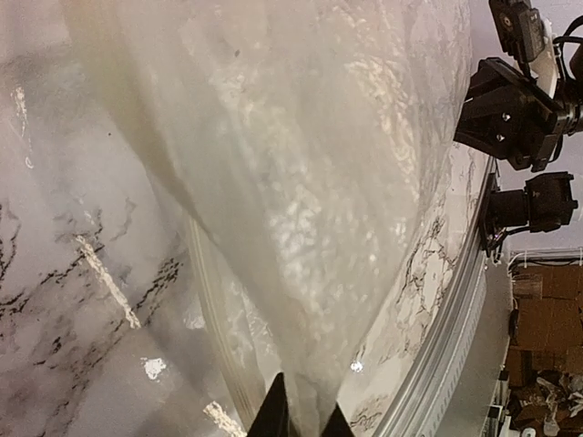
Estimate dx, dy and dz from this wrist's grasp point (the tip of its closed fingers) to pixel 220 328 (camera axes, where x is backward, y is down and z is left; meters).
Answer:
(-0.014, -0.015, 0.029)

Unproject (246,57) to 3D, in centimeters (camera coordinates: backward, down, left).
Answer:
(-11.7, -7.1, 2.2)

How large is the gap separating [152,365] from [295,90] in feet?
0.42

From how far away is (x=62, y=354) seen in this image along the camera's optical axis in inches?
2.63

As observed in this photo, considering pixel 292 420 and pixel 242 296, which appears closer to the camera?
pixel 292 420

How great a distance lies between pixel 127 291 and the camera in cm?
8.5

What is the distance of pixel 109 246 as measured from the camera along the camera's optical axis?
0.08m

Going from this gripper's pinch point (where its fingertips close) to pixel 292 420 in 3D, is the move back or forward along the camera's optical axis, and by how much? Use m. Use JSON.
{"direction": "back", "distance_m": 0.021}

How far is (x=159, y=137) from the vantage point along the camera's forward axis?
3.69 inches

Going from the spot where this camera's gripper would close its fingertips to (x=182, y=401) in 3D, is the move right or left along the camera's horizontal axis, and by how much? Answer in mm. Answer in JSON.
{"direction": "left", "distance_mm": 42}

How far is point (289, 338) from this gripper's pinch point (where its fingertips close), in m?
0.04

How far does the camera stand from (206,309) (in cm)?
10.4

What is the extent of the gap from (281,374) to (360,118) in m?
0.14

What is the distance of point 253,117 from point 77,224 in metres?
0.08

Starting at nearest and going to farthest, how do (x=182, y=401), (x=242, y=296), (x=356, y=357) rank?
(x=182, y=401)
(x=242, y=296)
(x=356, y=357)

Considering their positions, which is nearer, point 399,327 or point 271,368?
point 271,368

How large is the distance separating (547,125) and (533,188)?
10.64 inches

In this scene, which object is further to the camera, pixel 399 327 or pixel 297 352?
pixel 399 327

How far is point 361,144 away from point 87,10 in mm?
147

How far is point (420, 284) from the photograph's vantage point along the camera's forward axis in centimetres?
23.0

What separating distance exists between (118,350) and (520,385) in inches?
135.29

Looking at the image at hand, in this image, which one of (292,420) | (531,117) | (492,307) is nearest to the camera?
(292,420)

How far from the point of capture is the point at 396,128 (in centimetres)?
19.5

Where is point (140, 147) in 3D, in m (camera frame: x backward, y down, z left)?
(-0.090, -0.025, 0.052)

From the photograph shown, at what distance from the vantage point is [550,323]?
1.72 m

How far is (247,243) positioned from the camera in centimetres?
11.7

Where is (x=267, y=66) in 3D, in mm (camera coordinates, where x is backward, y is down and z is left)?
(-124, -70, 13)
